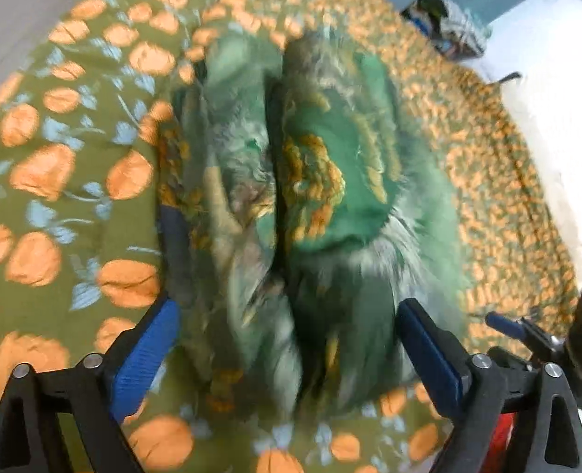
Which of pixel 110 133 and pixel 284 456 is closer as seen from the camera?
pixel 284 456

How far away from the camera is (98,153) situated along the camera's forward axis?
201 mm

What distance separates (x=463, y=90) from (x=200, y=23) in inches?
65.88

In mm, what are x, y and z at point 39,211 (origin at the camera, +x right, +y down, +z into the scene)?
(-191, -16, 157)

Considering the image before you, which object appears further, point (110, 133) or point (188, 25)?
point (188, 25)

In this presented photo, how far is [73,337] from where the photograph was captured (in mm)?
145

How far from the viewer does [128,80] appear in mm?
230

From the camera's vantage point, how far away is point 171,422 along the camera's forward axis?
15.6 cm

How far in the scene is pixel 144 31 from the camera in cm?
25.0

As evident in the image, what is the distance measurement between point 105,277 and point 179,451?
136mm

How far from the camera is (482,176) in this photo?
0.906 meters

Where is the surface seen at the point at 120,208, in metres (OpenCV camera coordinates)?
(-0.136, -0.021, 0.201)

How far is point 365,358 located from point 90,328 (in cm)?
17.5

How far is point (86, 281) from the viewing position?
0.168 m

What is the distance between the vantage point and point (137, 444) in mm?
135

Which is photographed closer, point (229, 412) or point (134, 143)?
point (229, 412)

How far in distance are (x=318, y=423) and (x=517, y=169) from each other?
1564 millimetres

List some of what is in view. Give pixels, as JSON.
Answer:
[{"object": "green garment", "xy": [297, 175]}]
